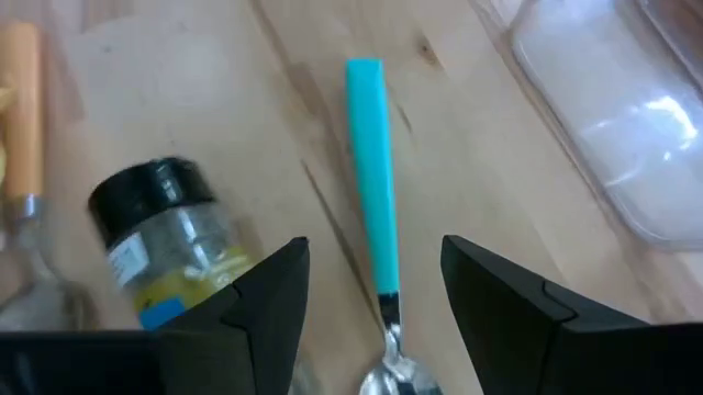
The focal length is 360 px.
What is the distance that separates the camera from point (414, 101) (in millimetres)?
182

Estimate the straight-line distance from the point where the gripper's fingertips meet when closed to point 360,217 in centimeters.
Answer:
6.0

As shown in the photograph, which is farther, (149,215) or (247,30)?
(247,30)

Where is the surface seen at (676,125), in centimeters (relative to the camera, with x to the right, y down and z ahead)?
(16.8, -3.6, 18.3)

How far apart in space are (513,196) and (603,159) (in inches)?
2.04

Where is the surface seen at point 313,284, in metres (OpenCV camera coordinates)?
(-0.016, 0.040, 0.161)

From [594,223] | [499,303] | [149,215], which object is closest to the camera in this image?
[499,303]

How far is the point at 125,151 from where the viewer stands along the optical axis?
17.2cm

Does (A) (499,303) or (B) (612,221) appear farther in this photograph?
(B) (612,221)

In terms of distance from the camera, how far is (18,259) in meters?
0.148

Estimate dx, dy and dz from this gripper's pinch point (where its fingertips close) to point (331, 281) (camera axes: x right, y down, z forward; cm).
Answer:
(-1.9, 2.0, 5.2)

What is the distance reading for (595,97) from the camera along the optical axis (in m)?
0.185

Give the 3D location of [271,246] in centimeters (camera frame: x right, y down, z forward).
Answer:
(-3.6, 2.3, 16.4)

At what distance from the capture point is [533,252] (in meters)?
0.166

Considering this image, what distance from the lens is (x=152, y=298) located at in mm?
116

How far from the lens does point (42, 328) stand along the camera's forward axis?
140 mm

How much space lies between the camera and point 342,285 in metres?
0.161

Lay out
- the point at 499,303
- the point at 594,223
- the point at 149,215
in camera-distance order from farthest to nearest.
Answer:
the point at 594,223 → the point at 149,215 → the point at 499,303

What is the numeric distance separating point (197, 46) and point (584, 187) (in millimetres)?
209

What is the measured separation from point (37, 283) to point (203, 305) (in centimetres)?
13.7

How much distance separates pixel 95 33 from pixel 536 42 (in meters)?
0.235

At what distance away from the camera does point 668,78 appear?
0.620 feet

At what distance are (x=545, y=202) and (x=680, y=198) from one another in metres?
0.069

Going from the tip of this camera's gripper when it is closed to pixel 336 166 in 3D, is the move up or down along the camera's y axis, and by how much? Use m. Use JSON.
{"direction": "up", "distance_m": 0.033}

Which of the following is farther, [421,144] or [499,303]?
[421,144]

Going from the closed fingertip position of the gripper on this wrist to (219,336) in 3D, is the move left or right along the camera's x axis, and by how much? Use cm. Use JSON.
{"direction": "left", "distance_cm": 3.0}

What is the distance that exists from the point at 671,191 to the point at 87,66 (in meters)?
0.301
